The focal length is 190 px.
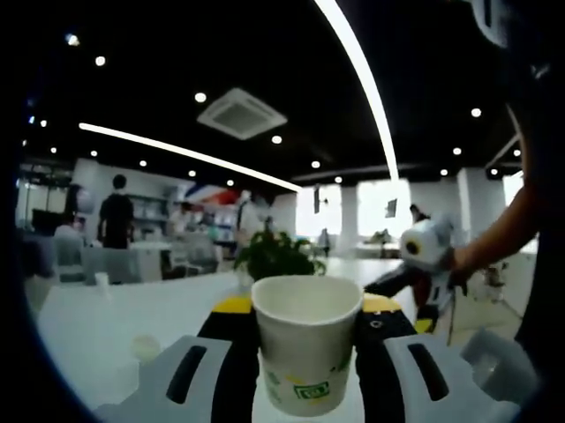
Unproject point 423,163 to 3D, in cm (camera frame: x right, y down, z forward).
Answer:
(299.9, -130.1, 380.9)

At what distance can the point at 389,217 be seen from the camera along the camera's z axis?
9.023 ft

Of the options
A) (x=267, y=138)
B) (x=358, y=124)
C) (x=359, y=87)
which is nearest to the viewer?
(x=359, y=87)

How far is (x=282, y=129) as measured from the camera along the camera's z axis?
10.472 feet

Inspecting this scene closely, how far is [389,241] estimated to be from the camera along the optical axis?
2.820 meters

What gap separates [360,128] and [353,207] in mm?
3051

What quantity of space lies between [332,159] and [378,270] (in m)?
3.757

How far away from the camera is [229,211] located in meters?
5.910

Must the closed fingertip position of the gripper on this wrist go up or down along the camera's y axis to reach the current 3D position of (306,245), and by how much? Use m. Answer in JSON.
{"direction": "down", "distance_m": 0.076}

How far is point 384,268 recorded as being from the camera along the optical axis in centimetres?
138.5

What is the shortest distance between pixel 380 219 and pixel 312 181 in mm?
2636

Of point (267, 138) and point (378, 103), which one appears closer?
point (378, 103)

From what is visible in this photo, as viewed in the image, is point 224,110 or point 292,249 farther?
point 224,110

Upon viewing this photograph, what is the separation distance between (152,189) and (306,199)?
4.955 meters

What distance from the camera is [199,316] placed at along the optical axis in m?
0.521

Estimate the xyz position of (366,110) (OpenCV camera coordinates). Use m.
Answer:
(1.009, -1.636, 2.460)

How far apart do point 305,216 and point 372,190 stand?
237.4cm

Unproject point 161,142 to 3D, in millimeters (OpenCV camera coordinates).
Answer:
(-2538, -1336, 2497)

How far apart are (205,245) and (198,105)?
208.3 cm

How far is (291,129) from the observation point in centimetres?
316.5

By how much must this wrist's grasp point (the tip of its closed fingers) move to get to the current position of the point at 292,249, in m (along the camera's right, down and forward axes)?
(-0.034, 0.088, 0.641)

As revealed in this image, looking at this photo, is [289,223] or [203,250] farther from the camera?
[289,223]

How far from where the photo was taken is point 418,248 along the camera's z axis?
23.6cm

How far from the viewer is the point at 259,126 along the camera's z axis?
234.1cm

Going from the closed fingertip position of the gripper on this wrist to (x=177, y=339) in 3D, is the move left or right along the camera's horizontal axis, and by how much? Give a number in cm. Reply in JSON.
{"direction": "left", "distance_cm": 34.2}

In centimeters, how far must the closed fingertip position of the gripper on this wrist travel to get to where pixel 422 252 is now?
20.7

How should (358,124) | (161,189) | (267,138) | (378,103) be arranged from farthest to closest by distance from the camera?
1. (161,189)
2. (267,138)
3. (358,124)
4. (378,103)
